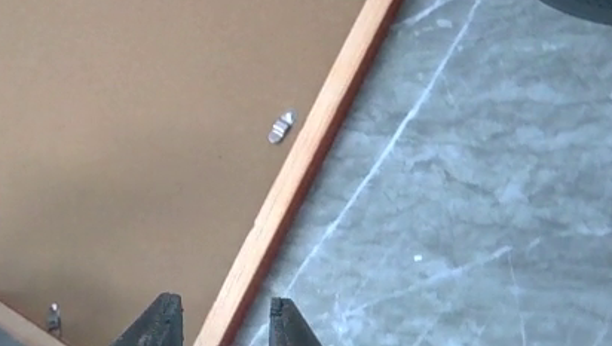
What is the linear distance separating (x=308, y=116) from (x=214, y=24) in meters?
0.09

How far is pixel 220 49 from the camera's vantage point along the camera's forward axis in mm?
418

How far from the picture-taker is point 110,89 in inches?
17.08

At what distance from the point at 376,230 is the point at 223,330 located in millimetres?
101

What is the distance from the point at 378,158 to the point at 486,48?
0.277 ft

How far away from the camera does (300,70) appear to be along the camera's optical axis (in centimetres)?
39.7

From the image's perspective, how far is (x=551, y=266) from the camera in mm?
332

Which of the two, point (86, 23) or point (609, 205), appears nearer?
point (609, 205)

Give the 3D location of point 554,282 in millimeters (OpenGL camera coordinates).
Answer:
(123, -55, -329)

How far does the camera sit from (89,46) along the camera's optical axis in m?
0.45

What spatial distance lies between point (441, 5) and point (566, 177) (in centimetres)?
12.2

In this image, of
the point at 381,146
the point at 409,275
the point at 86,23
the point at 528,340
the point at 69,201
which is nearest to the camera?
the point at 528,340

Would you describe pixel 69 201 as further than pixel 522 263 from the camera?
Yes

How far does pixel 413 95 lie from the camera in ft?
1.24

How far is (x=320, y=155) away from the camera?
0.37 meters

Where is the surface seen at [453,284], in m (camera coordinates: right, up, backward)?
(0.077, -0.059, -0.341)

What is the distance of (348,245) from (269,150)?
7.6cm

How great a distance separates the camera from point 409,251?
35.2 cm

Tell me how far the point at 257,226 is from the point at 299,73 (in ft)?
0.33

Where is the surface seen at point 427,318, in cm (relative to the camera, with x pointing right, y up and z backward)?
(6.3, -7.7, -33.9)

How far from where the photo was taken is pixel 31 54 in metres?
0.46

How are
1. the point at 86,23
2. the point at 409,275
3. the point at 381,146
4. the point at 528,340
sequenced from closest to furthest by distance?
the point at 528,340 → the point at 409,275 → the point at 381,146 → the point at 86,23

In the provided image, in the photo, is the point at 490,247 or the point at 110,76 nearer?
the point at 490,247
